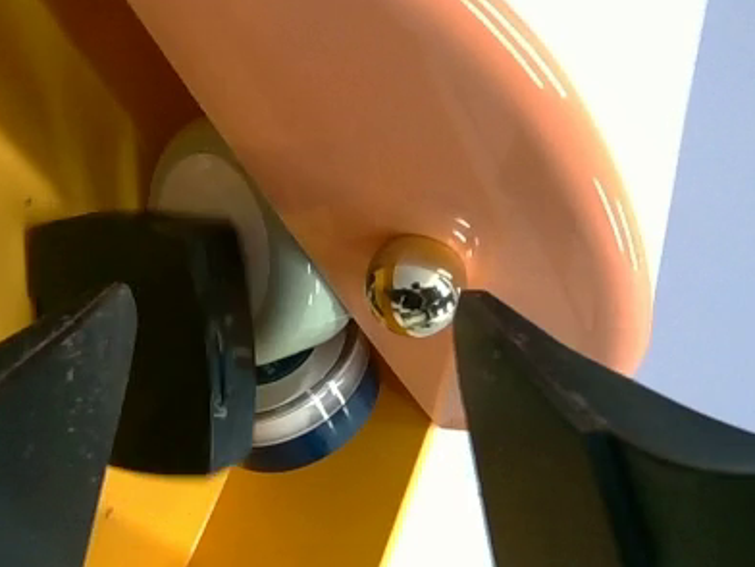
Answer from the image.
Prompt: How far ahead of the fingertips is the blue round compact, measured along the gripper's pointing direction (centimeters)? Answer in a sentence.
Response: The remaining forward travel before the fingers are even with the blue round compact is 2.2 cm.

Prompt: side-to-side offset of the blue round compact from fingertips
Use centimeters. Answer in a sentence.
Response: I need to move sideways to line up with the blue round compact, and the move is 0.4 cm to the right.

